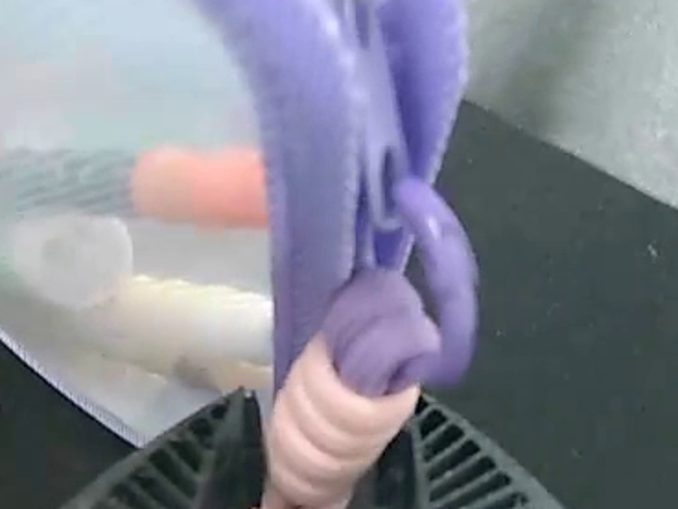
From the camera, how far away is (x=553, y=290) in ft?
1.069

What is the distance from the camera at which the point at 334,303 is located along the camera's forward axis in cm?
10.5

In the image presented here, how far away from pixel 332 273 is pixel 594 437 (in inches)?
8.05

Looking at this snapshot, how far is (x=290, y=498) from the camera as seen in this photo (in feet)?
0.390

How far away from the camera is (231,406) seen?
0.408 ft

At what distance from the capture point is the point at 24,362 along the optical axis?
263 mm

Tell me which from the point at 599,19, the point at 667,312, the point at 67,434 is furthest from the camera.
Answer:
the point at 599,19

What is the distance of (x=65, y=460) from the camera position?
242mm

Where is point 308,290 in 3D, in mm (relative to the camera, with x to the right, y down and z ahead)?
(-4, 5, 105)

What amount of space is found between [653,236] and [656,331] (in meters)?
0.056

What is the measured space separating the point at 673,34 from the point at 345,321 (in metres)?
0.479

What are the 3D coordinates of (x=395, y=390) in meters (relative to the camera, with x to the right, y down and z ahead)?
(0.007, 0.017, 0.105)

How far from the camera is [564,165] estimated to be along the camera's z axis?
15.30 inches

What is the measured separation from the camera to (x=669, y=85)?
0.530 metres

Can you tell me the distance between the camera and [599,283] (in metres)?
0.333

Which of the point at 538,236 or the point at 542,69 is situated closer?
the point at 538,236

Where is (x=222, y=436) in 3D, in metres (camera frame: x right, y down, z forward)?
(-0.016, 0.026, 0.116)

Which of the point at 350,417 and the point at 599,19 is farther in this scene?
the point at 599,19

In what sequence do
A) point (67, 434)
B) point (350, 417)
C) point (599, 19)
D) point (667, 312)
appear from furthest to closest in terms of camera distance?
1. point (599, 19)
2. point (667, 312)
3. point (67, 434)
4. point (350, 417)

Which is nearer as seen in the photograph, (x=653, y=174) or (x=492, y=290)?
(x=492, y=290)

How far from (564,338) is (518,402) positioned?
38mm

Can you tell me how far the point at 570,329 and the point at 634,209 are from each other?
88 mm

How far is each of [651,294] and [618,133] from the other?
0.835ft
